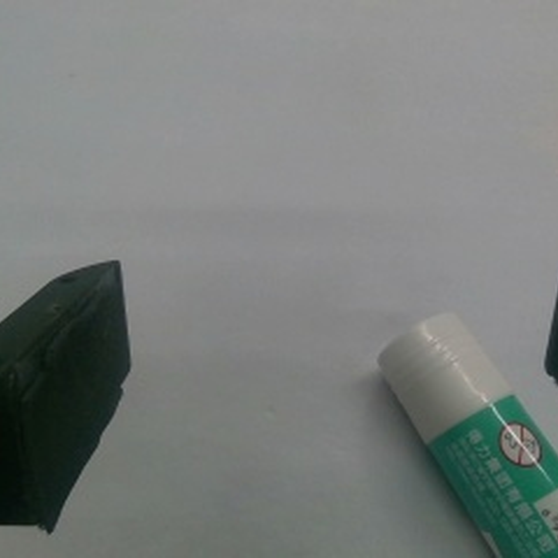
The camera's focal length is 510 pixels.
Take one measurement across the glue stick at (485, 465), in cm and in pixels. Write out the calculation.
Real size ≈ 2.4 cm
Endpoints: (454, 488), (537, 429)
Size in pixels = √((537 - 454)² + (488 - 429)²) = 102 px
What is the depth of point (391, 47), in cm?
24.7
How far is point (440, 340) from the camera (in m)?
0.129
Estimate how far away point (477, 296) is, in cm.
16.8
